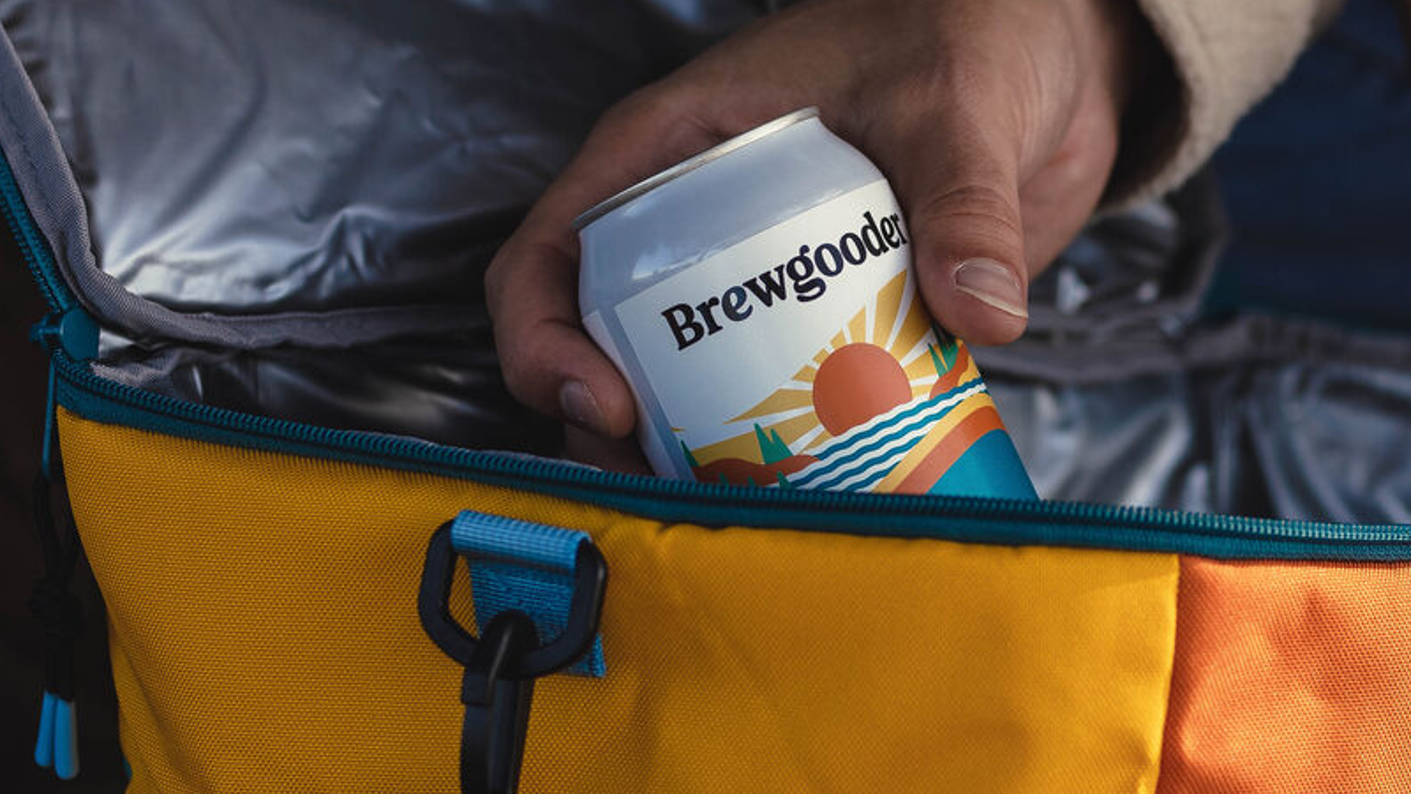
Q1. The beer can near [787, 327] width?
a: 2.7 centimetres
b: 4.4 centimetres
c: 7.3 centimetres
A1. c

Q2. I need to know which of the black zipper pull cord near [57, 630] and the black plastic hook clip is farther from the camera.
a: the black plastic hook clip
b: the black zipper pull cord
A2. b

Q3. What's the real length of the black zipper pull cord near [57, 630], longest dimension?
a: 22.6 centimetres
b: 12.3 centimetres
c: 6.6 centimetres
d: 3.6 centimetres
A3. c

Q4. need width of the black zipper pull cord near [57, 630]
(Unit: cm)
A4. 0.9 centimetres.

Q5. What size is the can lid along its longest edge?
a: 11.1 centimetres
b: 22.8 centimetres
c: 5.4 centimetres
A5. c

